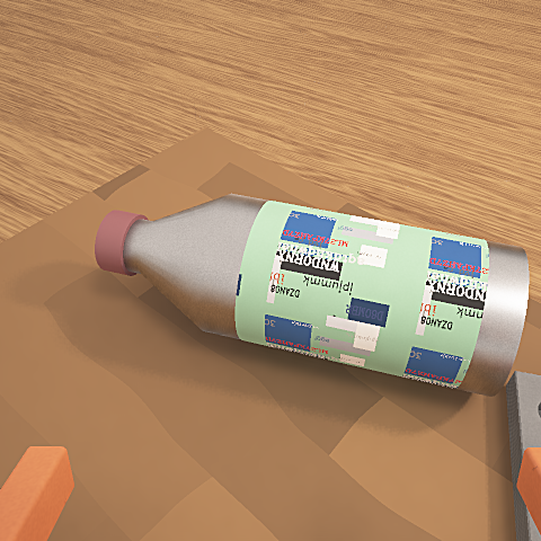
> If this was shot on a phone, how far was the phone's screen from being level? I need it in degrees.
42
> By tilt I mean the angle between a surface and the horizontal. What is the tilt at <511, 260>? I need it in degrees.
7
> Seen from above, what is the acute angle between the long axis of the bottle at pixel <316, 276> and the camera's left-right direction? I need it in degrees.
17
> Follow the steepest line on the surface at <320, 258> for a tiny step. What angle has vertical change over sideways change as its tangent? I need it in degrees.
24
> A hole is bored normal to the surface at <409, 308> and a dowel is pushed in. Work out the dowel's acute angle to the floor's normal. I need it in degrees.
46
